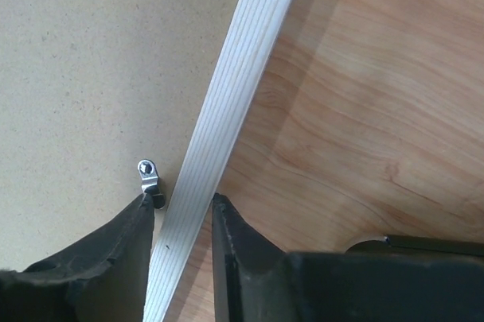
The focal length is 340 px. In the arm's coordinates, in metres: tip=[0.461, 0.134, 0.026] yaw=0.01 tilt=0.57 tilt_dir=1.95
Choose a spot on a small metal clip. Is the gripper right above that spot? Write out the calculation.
Small metal clip: at (146, 167)
Spot straight below the gripper: (181, 196)
Offset right in the image ~ -0.014 m
Offset up in the image ~ 0.014 m
Image right, in the arm's axes = (cos(yaw), sin(yaw)) = (cos(0.01), sin(0.01)) = (1.000, 0.010)
Image up, in the arm's axes = (-sin(yaw), cos(yaw)) = (-0.010, 1.000)
Move = offset right * image right + offset up * image up = -0.014 * (1.000, 0.010) + 0.014 * (-0.010, 1.000) = (-0.014, 0.014) m
Target = tip + move = (0.461, 0.134) + (-0.014, 0.014) = (0.447, 0.148) m
Length of the move = sqrt((-0.014)**2 + 0.014**2) = 0.01980 m
Lined up (within 0.02 m)? 0.01980 < 0.02, so yes
